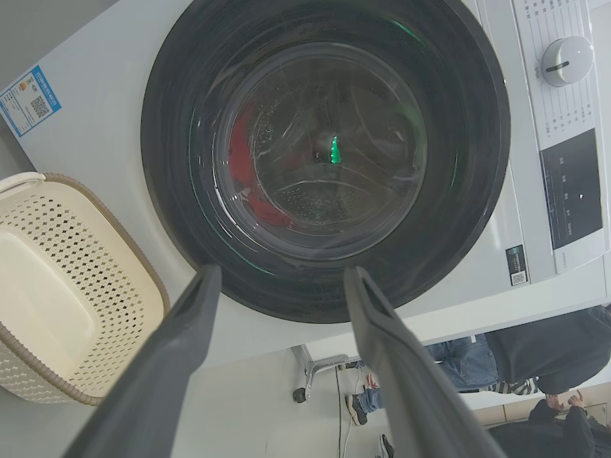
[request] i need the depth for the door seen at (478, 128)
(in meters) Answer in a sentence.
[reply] The estimated depth of the door seen at (478, 128) from the camera is 0.377 meters.
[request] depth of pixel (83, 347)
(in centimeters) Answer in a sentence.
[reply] Pixel (83, 347) sits 46.9 centimeters from the camera.
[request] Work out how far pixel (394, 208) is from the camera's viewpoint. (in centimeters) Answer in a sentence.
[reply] Along the camera's viewing axis, pixel (394, 208) is 46.3 centimeters out.
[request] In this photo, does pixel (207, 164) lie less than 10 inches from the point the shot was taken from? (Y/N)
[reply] N
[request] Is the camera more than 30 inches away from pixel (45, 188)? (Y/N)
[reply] N
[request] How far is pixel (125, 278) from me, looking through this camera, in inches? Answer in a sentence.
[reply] The range from the camera to pixel (125, 278) is 19.4 inches.
